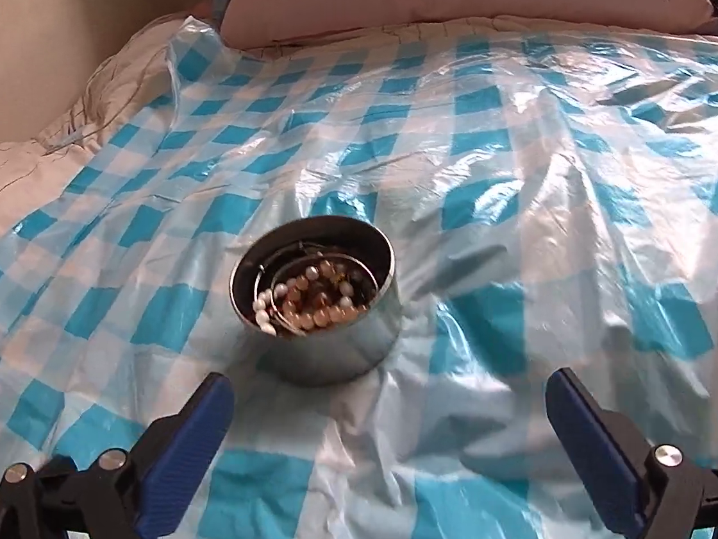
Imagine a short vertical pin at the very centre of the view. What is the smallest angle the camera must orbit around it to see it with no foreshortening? 45 degrees.
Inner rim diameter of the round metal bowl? 93 mm.
